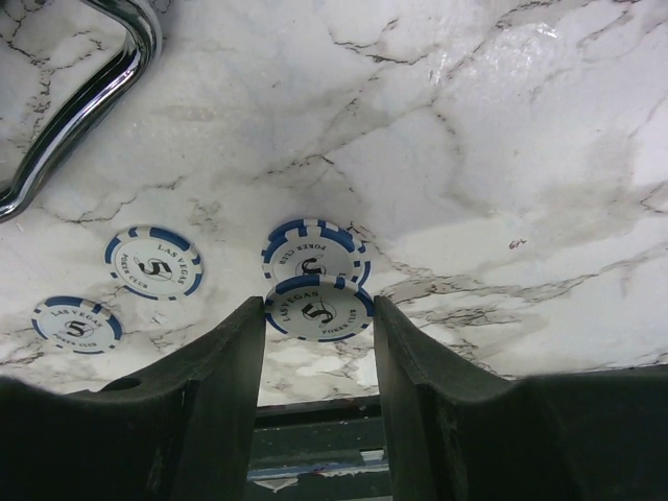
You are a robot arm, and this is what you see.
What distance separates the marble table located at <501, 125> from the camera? 0.143 m
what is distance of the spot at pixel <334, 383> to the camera 0.240 m
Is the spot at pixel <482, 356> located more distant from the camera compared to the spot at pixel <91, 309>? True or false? True
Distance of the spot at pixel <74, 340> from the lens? 0.205 m
